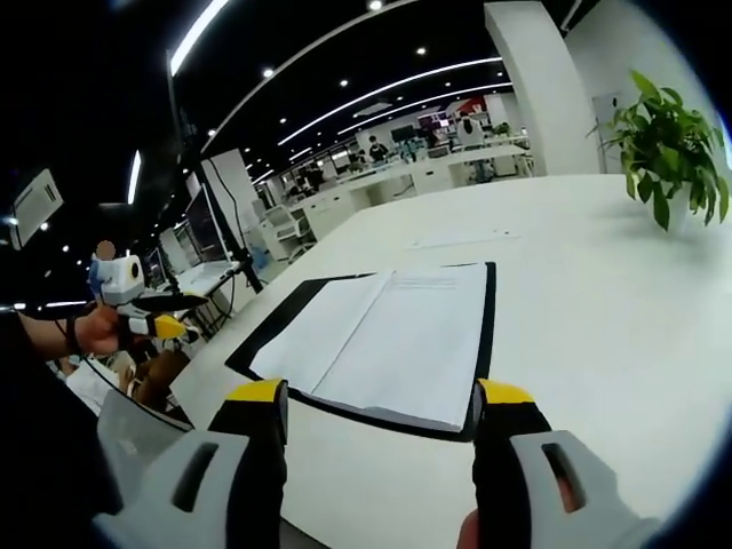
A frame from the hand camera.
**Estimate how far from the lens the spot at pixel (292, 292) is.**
623 millimetres.

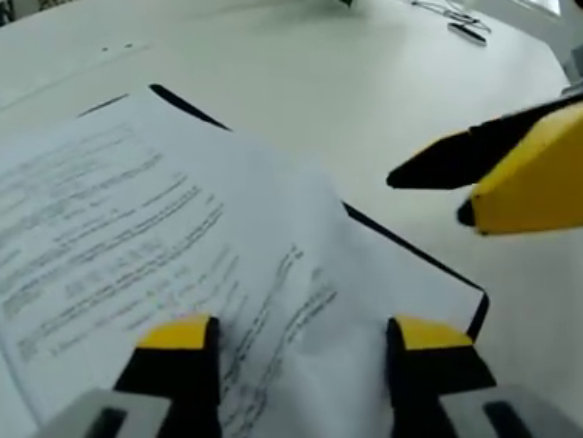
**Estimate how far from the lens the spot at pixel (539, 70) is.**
558 millimetres.

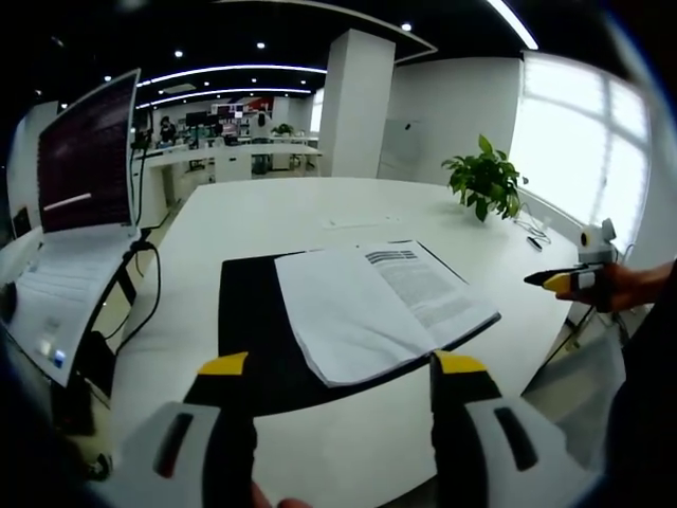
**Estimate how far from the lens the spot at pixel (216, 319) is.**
297 millimetres.

